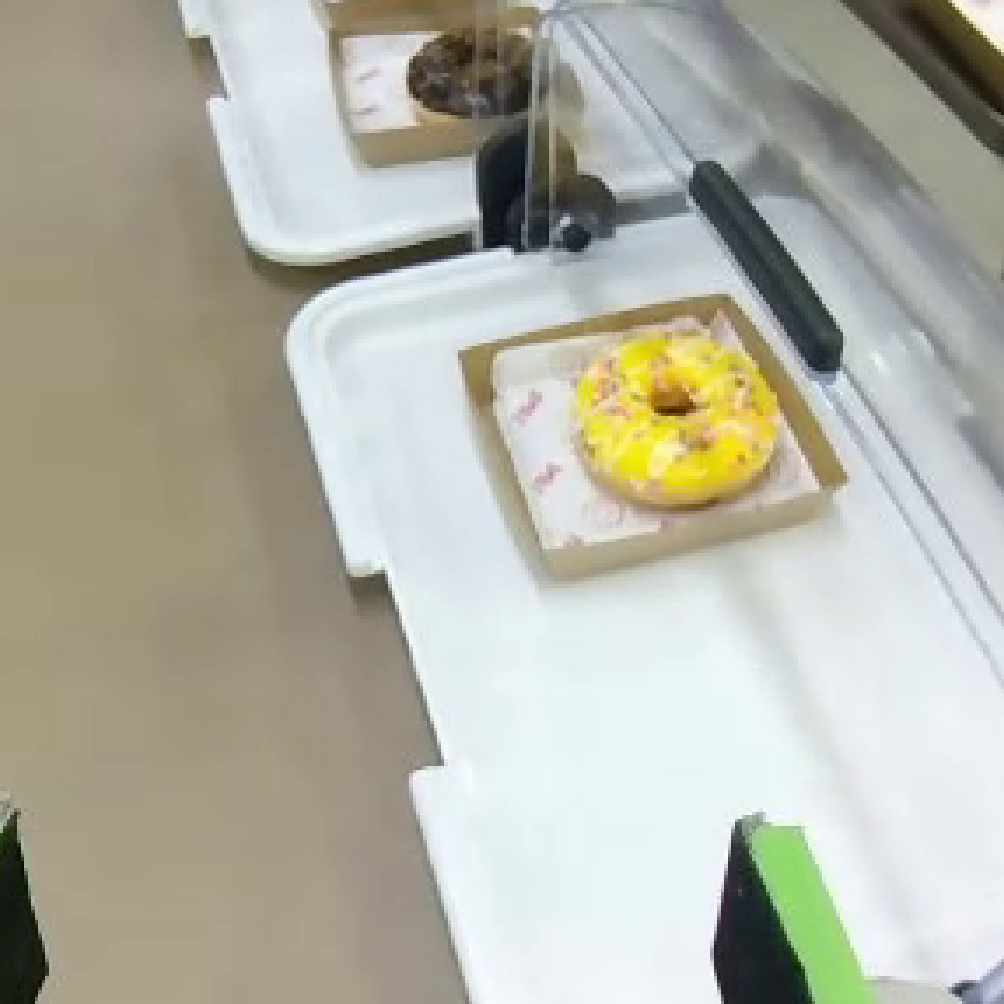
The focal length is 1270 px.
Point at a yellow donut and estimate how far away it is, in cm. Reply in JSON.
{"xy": [673, 411], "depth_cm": 57.0}
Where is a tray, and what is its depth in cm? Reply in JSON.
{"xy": [578, 823], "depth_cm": 47.1}
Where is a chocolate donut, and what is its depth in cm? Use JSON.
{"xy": [470, 71], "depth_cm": 76.4}
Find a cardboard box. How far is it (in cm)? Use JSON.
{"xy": [694, 526], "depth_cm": 53.0}
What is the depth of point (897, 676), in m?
0.489
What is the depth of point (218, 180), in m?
0.767
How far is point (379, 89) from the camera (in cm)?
78.4
